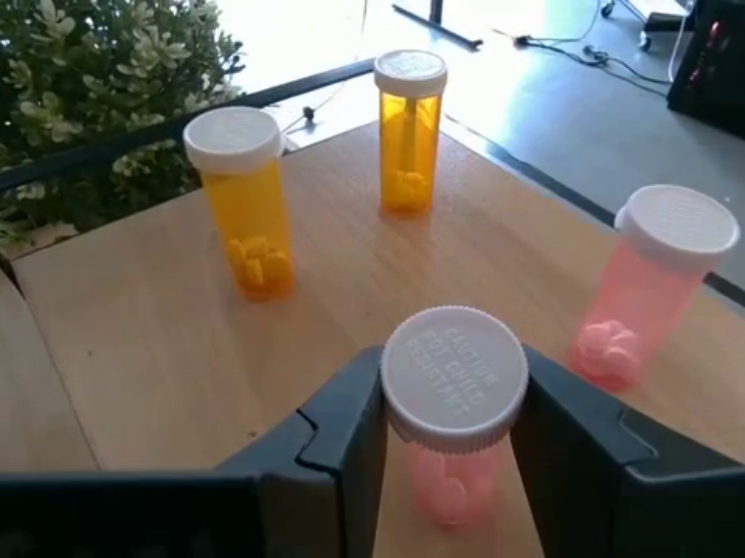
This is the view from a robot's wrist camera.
Question: Checking: how far is the pink bottle near [679, 227] from my camera right now in centimeters?
Answer: 11.9 cm

Question: how wide is the white cap near [453, 366], more than 1 cm? Answer yes or no.
Answer: yes

